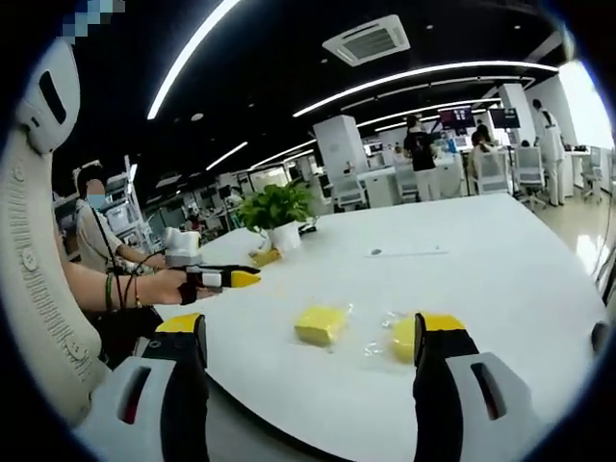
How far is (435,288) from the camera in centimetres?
39.6

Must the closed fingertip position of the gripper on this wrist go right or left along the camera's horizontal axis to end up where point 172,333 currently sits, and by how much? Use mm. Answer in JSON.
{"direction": "left", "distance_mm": 80}

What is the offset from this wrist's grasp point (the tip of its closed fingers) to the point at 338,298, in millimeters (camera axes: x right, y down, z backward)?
(63, 129, -372)

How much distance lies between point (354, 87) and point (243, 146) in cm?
323.3

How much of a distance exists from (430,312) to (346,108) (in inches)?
231.57

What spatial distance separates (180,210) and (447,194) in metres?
6.491

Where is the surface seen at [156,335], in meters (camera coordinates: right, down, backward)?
(-0.077, 0.054, -0.069)

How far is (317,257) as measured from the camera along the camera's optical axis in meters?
0.799

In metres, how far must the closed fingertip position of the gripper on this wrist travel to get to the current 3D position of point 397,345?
0.235

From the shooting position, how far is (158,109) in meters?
1.723

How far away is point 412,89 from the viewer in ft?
12.908

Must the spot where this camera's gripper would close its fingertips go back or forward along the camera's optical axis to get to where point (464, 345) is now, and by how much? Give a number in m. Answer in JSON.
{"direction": "back", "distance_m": 0.072}

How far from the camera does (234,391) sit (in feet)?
0.899

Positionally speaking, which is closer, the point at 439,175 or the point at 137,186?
the point at 439,175

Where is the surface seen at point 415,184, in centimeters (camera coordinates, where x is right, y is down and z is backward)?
(171.7, -70.4, -293.2)

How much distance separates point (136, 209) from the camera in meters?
1.608

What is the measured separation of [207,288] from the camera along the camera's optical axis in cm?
34.6

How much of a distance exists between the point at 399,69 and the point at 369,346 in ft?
14.271

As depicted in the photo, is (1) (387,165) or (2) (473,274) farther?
(1) (387,165)

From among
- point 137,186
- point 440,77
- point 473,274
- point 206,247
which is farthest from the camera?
point 137,186

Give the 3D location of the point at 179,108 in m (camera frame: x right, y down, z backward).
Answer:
(-2.052, -1.884, -2.303)

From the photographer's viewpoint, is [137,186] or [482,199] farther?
[137,186]

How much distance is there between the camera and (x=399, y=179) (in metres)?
3.063

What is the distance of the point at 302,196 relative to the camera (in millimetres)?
935

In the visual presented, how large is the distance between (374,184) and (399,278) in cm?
294.8

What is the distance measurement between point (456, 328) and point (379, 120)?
6627mm

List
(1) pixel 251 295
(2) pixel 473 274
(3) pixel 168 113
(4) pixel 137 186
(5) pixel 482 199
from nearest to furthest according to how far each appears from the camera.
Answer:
(2) pixel 473 274 < (1) pixel 251 295 < (5) pixel 482 199 < (3) pixel 168 113 < (4) pixel 137 186
